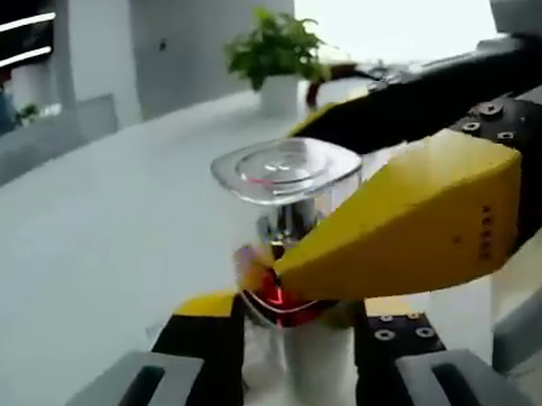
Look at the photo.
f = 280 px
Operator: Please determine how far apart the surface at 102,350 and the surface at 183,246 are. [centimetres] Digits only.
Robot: 16.0
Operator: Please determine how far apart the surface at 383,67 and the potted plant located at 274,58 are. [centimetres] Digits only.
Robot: 81.0
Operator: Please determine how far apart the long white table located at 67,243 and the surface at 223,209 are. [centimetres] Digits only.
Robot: 25.1
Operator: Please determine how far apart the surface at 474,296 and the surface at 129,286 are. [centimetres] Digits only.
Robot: 33.7
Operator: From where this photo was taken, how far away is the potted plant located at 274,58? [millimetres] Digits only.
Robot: 769
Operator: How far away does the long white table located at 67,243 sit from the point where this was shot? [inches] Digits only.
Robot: 12.9
